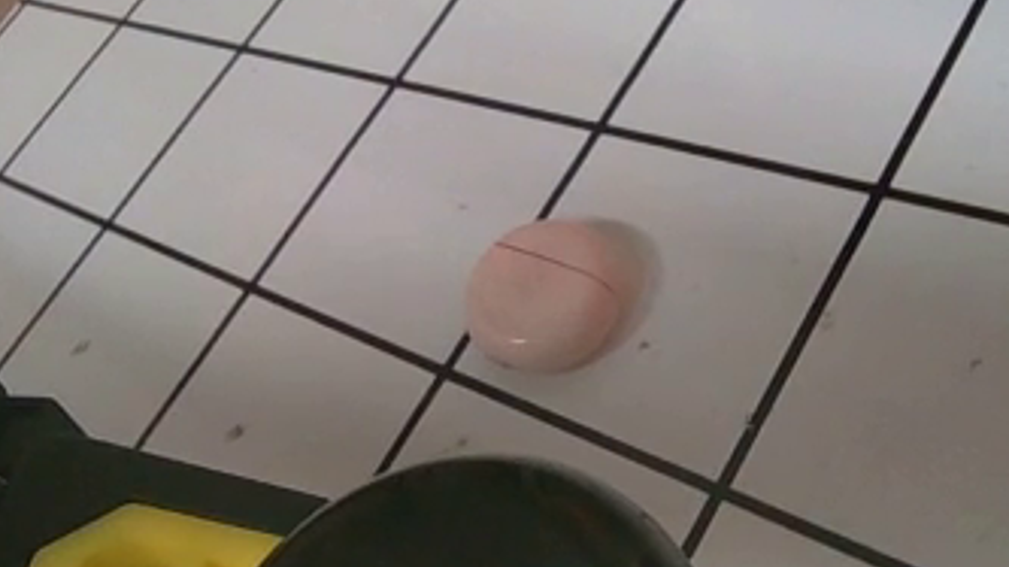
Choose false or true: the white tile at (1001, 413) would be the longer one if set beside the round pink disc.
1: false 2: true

2

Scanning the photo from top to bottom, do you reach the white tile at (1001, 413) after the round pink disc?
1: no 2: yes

2

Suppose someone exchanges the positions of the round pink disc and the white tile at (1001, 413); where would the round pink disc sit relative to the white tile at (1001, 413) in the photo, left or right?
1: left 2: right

2

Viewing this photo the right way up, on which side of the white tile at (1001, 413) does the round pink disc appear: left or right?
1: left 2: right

1

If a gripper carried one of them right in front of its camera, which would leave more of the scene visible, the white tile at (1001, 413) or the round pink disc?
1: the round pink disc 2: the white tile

1

